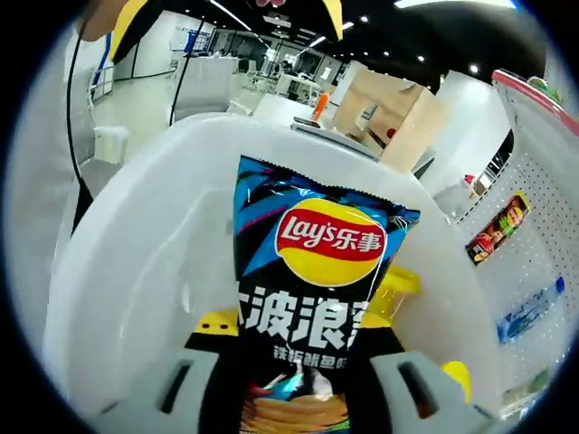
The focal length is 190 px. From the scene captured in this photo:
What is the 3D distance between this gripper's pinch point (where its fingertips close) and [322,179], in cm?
12.8

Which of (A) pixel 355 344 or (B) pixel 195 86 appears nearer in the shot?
(A) pixel 355 344

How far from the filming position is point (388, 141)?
27.42 inches

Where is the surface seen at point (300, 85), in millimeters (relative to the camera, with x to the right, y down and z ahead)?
(59, -3759, 4510)

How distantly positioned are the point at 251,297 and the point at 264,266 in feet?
0.051

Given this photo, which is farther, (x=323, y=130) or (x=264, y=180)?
(x=323, y=130)

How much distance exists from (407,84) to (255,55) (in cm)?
589.9

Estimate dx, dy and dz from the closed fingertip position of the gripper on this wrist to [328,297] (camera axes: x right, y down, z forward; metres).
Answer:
(0.001, -0.022, -0.055)

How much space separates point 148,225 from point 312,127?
0.558 feet

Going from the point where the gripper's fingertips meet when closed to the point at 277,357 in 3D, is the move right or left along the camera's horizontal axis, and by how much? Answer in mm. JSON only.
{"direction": "left", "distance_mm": 20}

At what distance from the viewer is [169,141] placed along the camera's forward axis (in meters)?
0.097

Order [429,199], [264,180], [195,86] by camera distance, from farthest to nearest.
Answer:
[195,86], [429,199], [264,180]

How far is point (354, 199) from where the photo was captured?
0.109 m

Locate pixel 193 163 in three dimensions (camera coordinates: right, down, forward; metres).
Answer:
(-0.089, -0.046, 0.139)

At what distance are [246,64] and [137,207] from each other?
249.21 inches

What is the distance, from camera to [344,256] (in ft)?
0.272

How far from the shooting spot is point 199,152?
0.144 metres

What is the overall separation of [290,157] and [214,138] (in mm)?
78

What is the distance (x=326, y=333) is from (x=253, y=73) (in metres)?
6.118

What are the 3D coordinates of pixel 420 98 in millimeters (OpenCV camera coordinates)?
(474, -465, 524)

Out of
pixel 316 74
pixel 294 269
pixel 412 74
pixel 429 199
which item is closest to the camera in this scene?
pixel 294 269

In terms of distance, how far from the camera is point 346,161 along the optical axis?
196mm

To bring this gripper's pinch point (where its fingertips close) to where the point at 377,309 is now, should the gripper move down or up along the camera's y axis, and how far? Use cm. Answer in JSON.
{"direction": "down", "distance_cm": 4.3}

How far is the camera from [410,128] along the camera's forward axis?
2.056 ft

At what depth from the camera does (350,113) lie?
41.94 inches

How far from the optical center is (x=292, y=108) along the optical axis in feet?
3.798

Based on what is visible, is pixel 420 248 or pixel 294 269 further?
pixel 420 248
